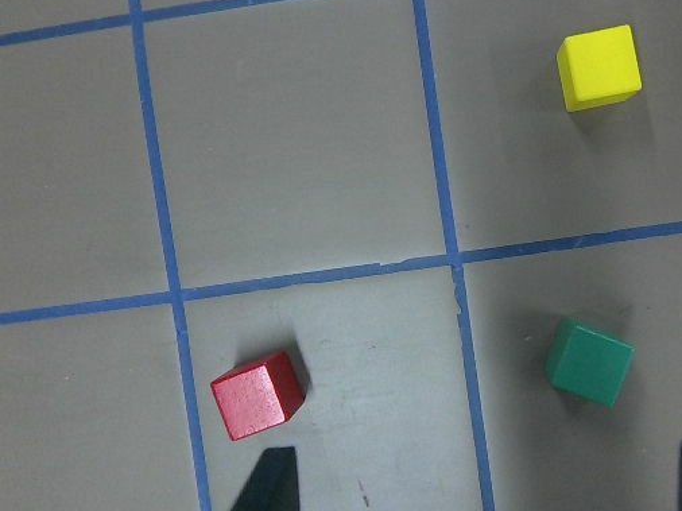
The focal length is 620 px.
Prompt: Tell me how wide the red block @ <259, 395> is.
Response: 2.5 in

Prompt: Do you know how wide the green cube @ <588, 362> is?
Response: 2.3 in

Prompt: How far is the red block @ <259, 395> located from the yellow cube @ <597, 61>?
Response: 14.1 in

